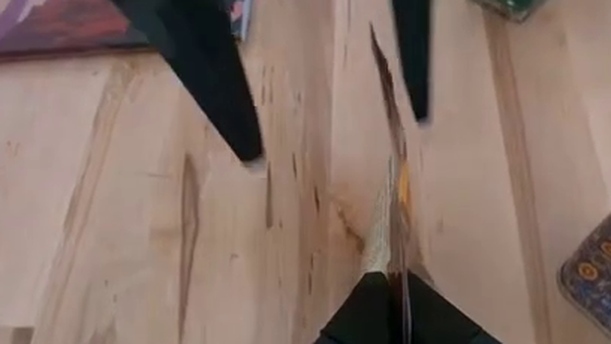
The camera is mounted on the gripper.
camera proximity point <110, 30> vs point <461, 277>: point <461, 277>
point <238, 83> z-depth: 0.157 m
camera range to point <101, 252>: 0.240 m
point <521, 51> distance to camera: 0.267 m
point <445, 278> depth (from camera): 0.208 m
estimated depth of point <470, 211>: 0.222 m
